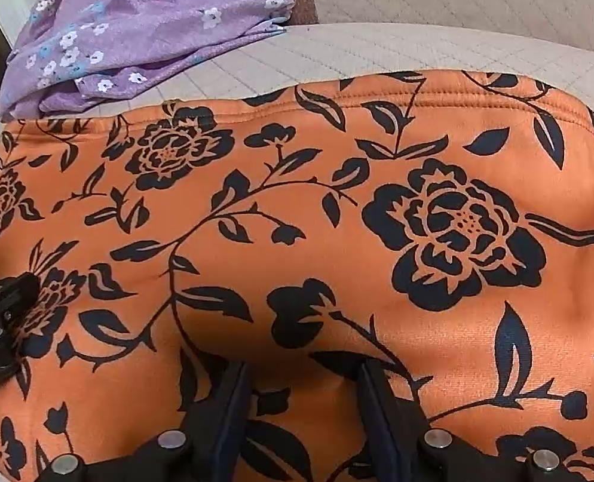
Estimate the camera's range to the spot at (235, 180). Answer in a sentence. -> I'd say 18.7 cm.
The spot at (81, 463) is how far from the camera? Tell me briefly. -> Maybe 5.8 cm.
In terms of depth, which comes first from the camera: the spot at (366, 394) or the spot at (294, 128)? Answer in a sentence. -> The spot at (366, 394) is in front.
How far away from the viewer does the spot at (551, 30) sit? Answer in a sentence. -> I'd say 33.2 cm.
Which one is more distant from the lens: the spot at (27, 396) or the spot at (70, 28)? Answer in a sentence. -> The spot at (70, 28) lies farther out.
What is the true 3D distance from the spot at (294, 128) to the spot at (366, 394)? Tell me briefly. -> Just about 15.0 cm.
